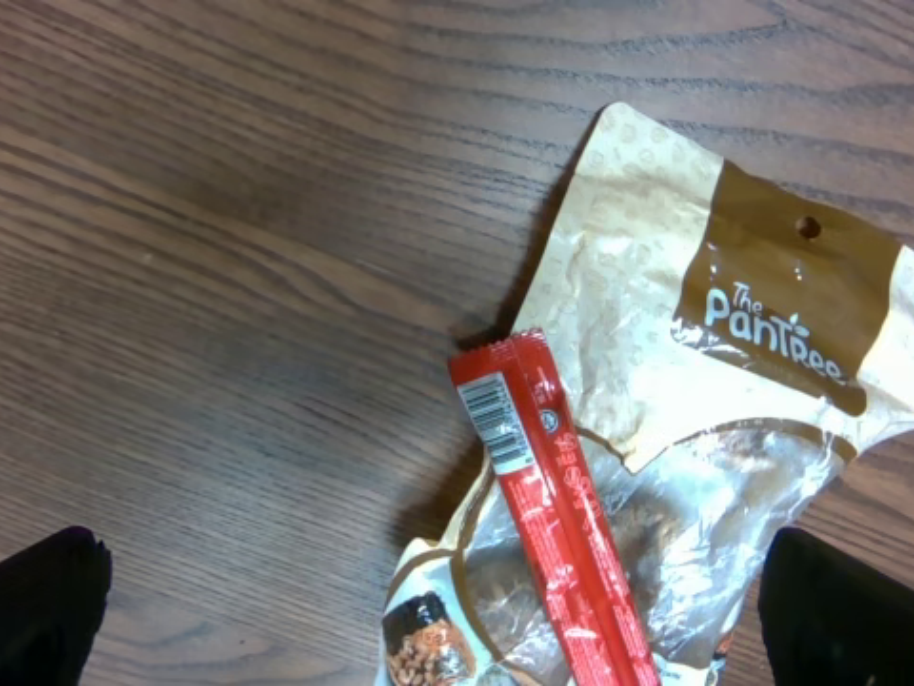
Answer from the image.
Q: Could you tell me how far to the left or right the brown header is from the fingers?
1. 0.115 m to the left
2. 0.115 m to the right
A: 2
Q: Horizontally speaking, is the beige snack pouch right of the tool tip?
1. No
2. Yes
A: 2
Q: Quick sanity check: is the red stick pack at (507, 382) closer than 0.06 m to the end effector tips?
1. No
2. Yes
A: 1
Q: The beige snack pouch — how far ahead of the fingertips along the approach axis?
1. 0.103 m
2. 0.197 m
A: 1
Q: What is the depth value of the brown header?
1. 1.369 m
2. 0.193 m
3. 0.371 m
4. 0.713 m
A: 2
